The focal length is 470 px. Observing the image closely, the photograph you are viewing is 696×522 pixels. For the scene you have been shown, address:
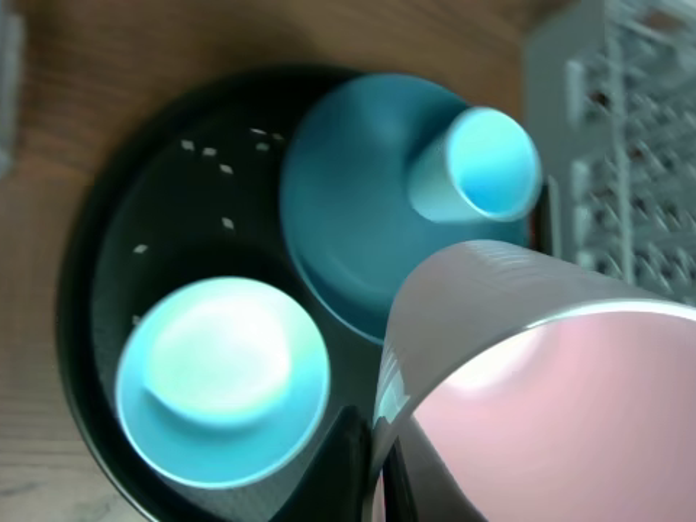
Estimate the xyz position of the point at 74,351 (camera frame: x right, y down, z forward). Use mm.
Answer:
(-159, 53, 283)

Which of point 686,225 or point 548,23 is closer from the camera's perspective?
point 548,23

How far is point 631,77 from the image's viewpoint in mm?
479

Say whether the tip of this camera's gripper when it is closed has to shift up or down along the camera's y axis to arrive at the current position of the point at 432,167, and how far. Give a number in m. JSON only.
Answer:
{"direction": "up", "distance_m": 0.100}

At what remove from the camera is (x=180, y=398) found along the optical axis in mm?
308

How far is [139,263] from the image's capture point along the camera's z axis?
1.017 feet

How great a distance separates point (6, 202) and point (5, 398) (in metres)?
0.114

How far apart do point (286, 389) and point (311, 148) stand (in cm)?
16.9

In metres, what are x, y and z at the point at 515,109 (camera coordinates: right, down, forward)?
(0.166, -0.150, 0.456)

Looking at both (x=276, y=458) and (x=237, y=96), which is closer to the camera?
(x=276, y=458)

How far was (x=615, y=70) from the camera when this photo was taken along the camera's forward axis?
0.373m

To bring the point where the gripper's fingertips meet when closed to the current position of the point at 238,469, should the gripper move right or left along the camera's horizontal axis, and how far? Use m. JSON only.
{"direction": "left", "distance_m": 0.069}

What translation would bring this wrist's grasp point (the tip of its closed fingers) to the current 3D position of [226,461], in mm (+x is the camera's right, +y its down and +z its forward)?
(-78, 88, 193)

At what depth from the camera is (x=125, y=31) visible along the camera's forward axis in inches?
12.92

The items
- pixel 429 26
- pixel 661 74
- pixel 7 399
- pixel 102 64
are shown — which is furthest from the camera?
pixel 661 74

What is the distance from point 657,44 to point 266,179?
1.397 feet

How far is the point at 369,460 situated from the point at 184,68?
0.333 m

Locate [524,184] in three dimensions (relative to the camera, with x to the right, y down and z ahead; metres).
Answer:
(0.128, -0.055, 0.334)

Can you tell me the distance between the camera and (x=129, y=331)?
304mm

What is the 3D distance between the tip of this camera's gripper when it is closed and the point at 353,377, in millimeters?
267

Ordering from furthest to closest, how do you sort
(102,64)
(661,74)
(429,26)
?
(661,74), (429,26), (102,64)

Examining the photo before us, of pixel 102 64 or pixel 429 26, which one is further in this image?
pixel 429 26

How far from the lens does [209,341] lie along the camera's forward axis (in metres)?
0.318

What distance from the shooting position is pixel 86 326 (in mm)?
294

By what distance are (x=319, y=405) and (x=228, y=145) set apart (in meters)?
0.190

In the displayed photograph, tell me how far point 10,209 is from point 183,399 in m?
0.154

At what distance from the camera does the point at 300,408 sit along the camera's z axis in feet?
1.007
